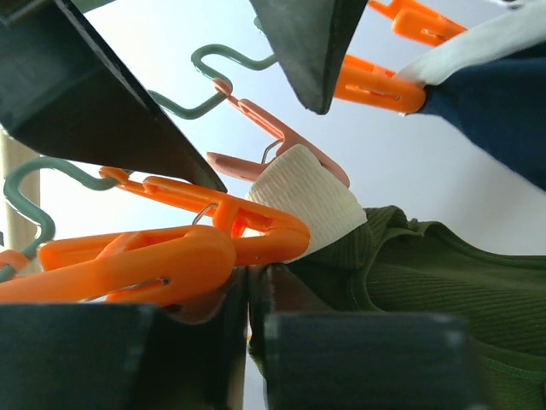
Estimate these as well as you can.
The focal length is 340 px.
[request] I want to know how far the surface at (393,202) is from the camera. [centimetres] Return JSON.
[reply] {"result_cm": 41}
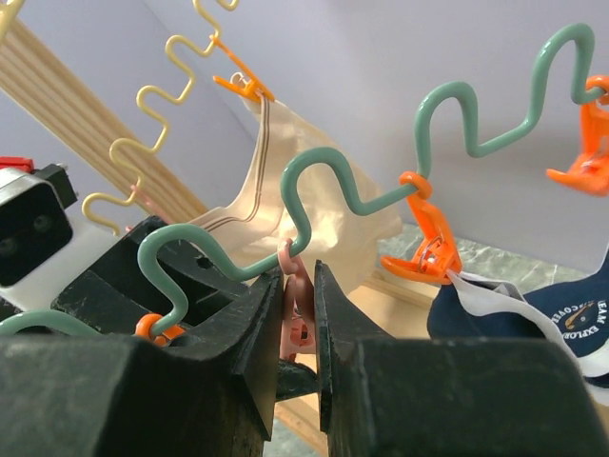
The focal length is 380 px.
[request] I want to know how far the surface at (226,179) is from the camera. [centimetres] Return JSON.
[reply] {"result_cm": 76}
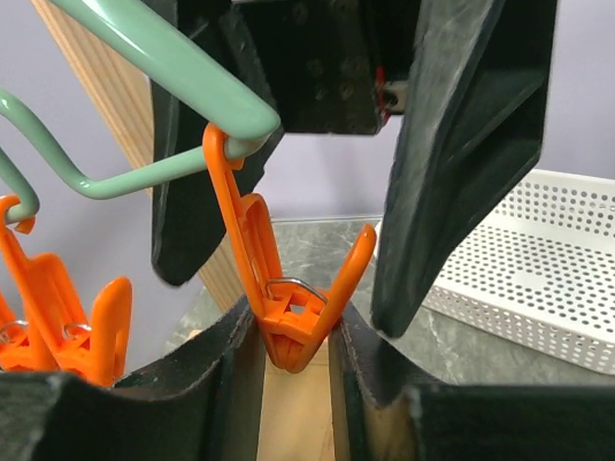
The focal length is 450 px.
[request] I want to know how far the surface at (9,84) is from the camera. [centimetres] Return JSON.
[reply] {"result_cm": 50}
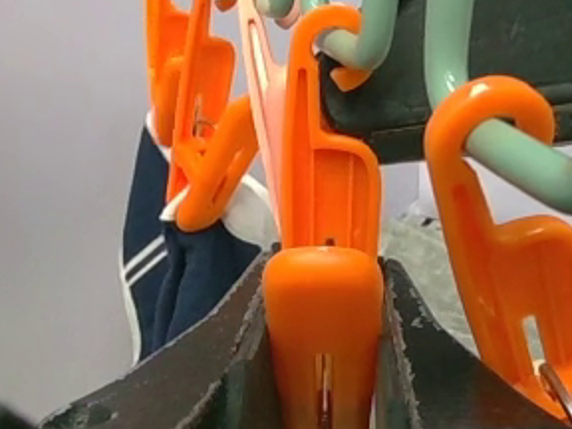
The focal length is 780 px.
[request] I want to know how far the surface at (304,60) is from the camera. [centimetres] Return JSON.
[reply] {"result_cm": 12}
